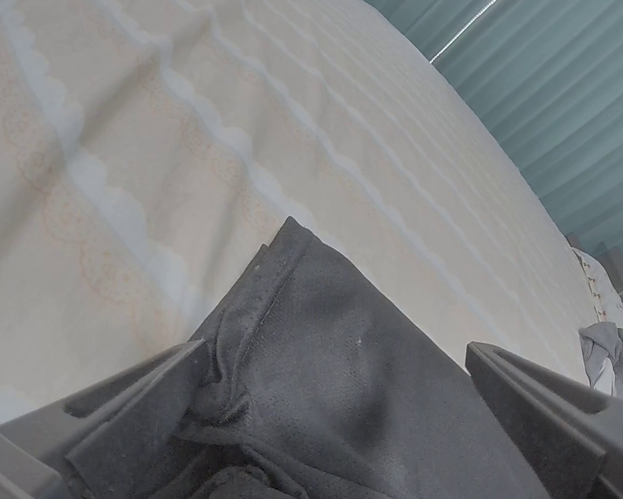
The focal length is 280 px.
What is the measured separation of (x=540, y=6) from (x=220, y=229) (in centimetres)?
168.2

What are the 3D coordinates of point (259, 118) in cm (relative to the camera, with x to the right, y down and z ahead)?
(-3.6, -8.6, 17.2)

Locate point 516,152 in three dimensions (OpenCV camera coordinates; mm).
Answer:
(1108, -498, 1218)

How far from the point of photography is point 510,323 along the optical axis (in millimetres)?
258

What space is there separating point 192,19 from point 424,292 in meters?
0.283

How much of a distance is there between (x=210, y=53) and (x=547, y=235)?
978mm

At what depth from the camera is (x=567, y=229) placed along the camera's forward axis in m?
1.287

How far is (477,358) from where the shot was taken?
0.083 m

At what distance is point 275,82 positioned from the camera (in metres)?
0.200

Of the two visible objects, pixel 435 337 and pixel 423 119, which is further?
pixel 423 119

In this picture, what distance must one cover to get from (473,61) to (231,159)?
154.3cm

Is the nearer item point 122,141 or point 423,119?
point 122,141

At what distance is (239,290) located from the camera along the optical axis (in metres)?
0.112

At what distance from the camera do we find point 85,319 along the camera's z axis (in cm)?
8.2

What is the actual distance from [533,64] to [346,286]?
5.258ft

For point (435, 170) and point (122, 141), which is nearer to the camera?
point (122, 141)

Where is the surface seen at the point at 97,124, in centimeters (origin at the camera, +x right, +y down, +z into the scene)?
(-10.2, -5.5, 10.6)

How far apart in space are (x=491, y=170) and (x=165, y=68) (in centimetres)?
66.3

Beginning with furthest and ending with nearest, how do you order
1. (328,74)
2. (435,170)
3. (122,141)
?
(435,170) → (328,74) → (122,141)

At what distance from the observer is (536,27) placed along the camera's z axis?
0.815 metres

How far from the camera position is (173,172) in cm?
12.4

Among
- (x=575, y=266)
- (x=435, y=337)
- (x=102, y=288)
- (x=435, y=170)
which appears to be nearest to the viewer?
(x=102, y=288)

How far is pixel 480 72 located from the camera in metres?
1.087
